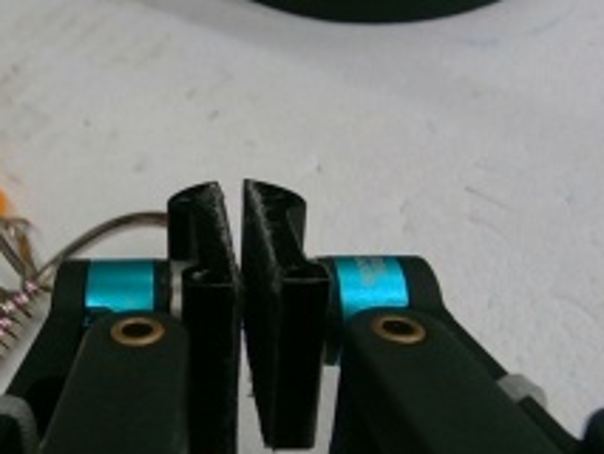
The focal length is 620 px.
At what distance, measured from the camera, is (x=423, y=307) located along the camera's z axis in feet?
0.304

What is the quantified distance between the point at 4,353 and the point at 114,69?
0.397ft

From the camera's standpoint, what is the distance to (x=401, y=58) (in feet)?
0.754

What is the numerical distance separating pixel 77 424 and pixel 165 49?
20.0cm

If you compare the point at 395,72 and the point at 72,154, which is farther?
the point at 395,72

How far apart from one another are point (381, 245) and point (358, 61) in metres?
0.083

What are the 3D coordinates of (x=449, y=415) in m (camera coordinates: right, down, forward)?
(0.015, 0.019, 0.065)

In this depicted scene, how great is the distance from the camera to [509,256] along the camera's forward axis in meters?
0.175

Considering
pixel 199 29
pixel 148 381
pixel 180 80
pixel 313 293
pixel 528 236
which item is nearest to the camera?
pixel 148 381

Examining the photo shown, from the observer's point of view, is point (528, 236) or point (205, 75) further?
point (205, 75)

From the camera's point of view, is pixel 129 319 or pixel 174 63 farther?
pixel 174 63

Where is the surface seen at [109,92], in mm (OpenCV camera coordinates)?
(-70, -49, 218)

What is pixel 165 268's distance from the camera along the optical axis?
0.301 ft

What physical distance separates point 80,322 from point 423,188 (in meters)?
0.127

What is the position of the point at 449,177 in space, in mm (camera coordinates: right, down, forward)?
(42, -14, 193)

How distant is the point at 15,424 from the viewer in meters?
0.061

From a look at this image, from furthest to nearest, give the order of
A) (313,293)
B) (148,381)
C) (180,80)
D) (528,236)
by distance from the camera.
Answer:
(180,80), (528,236), (313,293), (148,381)

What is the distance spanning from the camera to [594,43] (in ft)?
0.768

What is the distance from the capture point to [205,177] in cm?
19.2

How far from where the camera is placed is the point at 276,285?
88mm

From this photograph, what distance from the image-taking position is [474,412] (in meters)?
0.066

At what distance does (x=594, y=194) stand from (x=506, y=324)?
0.053 metres

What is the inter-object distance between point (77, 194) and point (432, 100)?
0.118m
